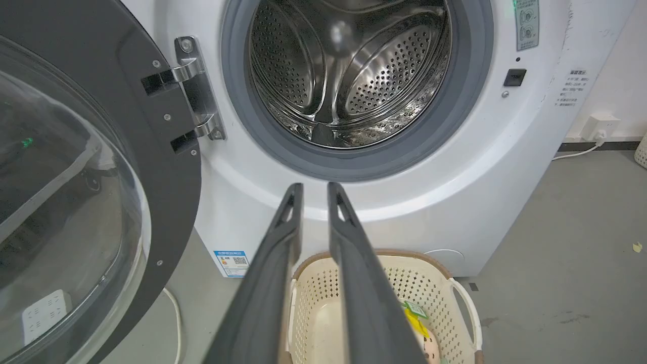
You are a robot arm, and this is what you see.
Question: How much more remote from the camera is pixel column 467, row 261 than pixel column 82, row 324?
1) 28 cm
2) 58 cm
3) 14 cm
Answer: 1) 28 cm

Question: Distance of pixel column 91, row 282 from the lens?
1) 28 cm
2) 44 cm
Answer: 1) 28 cm

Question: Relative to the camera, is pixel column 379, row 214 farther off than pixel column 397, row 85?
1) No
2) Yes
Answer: 1) No

